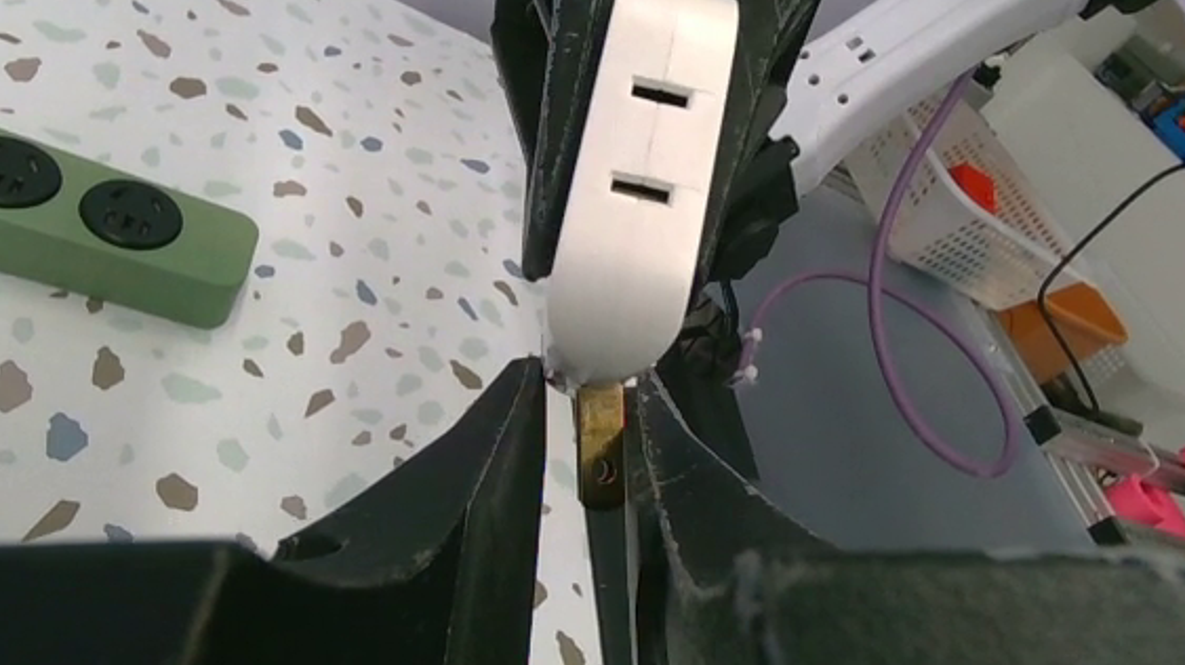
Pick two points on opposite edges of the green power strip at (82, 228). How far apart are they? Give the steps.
True size ≈ 5.1 cm
Opposite edges: (63, 287), (103, 167)
Size in the image = √((103 − 63)² + (287 − 167)²) = 126 px
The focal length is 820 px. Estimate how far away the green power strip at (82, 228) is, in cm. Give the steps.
Depth = focal length × true size ÷ size in the image = 820 × 5.1 ÷ 126 = 33.2 cm
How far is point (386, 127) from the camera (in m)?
0.515
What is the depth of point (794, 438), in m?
0.538
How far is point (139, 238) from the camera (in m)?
0.320
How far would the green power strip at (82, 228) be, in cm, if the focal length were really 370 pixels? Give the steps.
Depth = focal length × true size ÷ size in the image = 370 × 5.1 ÷ 126 = 15.0 cm
